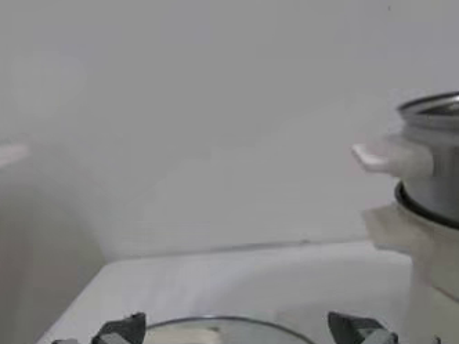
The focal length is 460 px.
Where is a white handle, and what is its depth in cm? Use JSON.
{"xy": [393, 156], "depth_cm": 31.9}
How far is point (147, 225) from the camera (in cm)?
73.0
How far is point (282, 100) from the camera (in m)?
0.649
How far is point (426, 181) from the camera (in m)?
0.316
